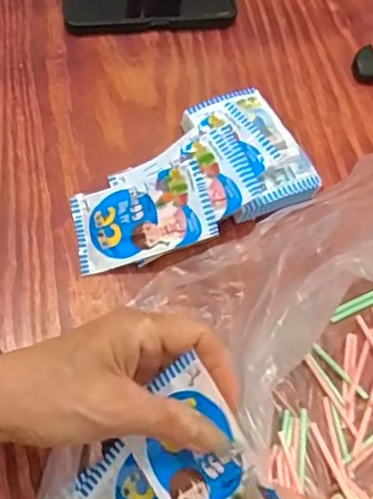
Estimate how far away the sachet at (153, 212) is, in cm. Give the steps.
Edges: (74, 232), (209, 198)
Actual span ≈ 10.4 cm
Span in the image = √((209 - 74)² + (232 - 198)²) = 139 px
Focal length ≈ 610 px
Distance = focal length · actual span / span in the image = 610 · 10.4 / 139 = 45.6 cm
